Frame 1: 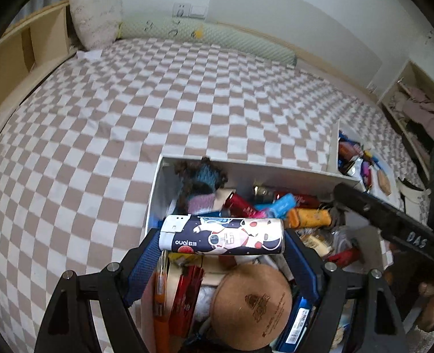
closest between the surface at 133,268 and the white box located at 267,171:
the surface at 133,268
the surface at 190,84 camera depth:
43.3 centimeters
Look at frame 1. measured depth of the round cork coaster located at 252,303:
13.3 centimeters
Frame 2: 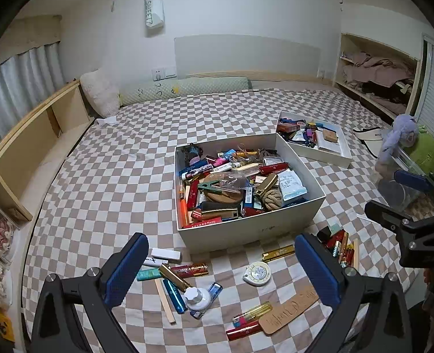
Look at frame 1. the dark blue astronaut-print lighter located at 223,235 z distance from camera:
10.3 centimeters
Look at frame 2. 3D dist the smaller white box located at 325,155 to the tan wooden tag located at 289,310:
51.8 centimeters
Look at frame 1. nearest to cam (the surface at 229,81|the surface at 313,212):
the surface at 313,212
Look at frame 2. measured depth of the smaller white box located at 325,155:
54.9 centimeters
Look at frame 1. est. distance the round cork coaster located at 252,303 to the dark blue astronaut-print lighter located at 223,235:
9.3 centimeters
